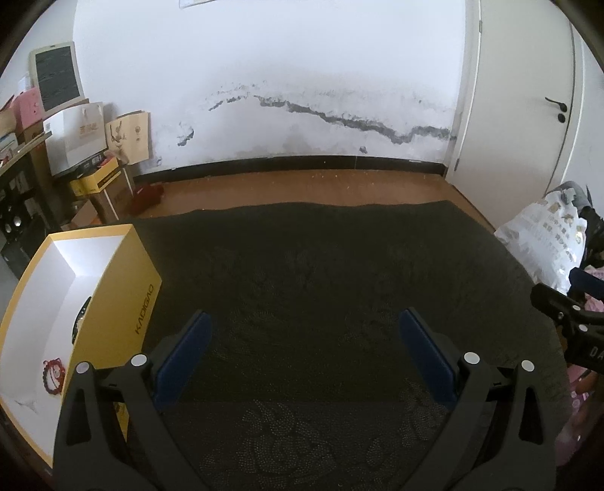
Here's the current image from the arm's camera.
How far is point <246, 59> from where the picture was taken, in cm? About 101.6 centimeters
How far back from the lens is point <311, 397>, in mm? About 200 millimeters
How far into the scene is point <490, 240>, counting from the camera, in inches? About 15.2 inches
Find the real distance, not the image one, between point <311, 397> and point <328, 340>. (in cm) About 7.2 centimeters
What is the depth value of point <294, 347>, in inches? About 9.5 inches
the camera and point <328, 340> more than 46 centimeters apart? No
